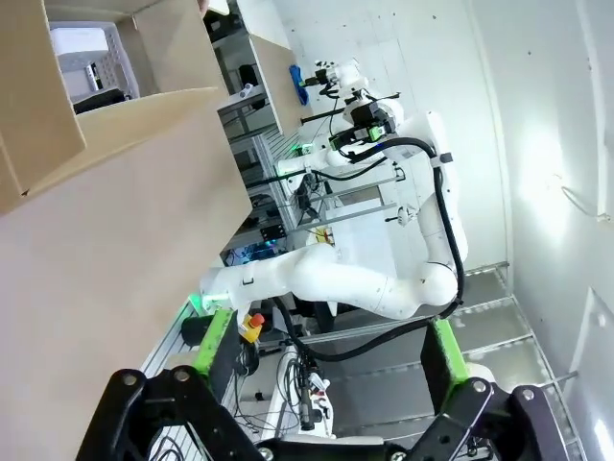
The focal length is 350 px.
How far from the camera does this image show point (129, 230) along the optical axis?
57.8 centimetres

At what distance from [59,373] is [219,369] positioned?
0.419m

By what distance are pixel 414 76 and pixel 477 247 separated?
1.941 m

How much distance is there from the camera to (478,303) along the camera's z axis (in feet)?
10.836

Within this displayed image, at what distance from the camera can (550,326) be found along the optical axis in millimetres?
2606

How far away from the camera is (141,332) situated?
54.5cm

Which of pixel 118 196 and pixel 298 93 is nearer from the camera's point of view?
pixel 118 196

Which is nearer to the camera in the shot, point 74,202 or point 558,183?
point 74,202

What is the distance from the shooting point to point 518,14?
178.4cm

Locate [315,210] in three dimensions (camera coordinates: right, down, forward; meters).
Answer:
(0.053, -0.161, 2.265)

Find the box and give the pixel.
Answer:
(116, 110)

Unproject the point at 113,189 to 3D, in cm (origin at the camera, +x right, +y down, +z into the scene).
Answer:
(-34.5, -8.2, 55.3)

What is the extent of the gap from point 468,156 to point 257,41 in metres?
2.376

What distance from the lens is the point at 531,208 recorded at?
2675 millimetres

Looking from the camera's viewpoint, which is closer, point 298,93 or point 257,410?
point 257,410

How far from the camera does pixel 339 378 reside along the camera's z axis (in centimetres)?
299.9

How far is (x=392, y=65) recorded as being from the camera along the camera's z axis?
9.455ft

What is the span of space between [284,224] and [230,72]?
6.231 feet
